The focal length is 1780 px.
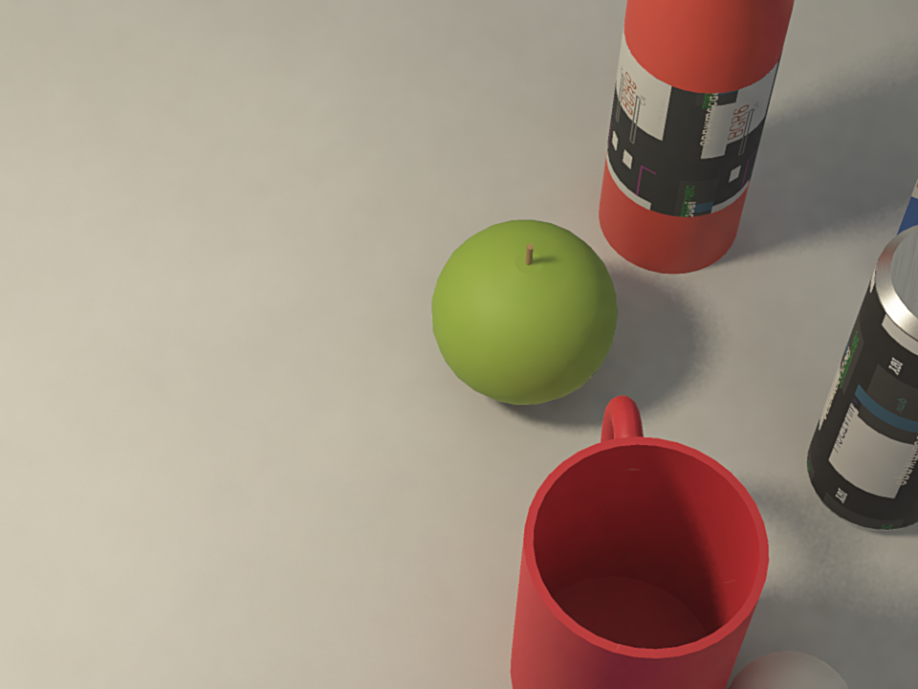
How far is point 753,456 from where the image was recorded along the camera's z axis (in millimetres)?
701

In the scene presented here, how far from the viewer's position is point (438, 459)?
69.8 cm

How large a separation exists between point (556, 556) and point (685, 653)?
0.319 feet

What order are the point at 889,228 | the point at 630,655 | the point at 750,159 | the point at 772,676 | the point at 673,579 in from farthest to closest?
the point at 889,228 → the point at 750,159 → the point at 673,579 → the point at 772,676 → the point at 630,655

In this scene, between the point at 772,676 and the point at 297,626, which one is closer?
the point at 772,676

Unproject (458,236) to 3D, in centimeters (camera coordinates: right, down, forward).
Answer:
(0.0, -4.6, 75.6)

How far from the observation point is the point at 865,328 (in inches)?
23.71

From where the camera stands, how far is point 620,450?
1.921 ft

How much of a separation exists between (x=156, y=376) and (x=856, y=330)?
0.279 m

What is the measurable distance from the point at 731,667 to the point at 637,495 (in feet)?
0.216

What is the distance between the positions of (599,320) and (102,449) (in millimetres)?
200

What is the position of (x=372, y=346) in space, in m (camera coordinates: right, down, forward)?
(-0.035, 0.001, 0.726)

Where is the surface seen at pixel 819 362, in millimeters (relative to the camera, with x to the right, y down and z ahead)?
(147, 7, 725)

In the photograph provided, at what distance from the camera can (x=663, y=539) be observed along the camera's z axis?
2.081 ft

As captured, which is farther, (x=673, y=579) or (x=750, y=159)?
(x=750, y=159)

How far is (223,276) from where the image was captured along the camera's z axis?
0.743m

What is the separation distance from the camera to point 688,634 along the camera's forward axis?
0.655 metres

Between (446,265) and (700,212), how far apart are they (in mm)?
107

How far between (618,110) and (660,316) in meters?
0.092

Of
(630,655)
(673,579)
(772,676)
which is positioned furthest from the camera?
(673,579)

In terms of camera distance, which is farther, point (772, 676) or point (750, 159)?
point (750, 159)

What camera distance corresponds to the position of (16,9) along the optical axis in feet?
2.699

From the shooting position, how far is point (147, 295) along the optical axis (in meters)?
0.738
